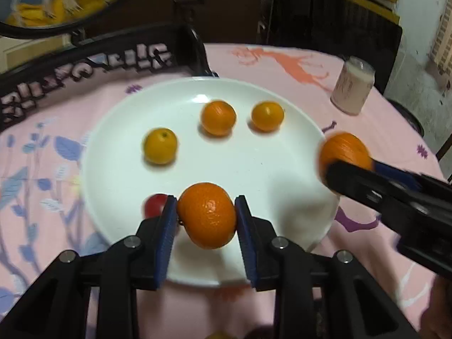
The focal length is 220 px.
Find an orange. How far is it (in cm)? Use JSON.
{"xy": [205, 209], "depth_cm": 10.7}
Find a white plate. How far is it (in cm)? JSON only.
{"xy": [271, 168], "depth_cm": 22.7}
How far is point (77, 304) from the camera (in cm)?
5.1
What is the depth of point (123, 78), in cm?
33.1
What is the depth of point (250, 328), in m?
0.120
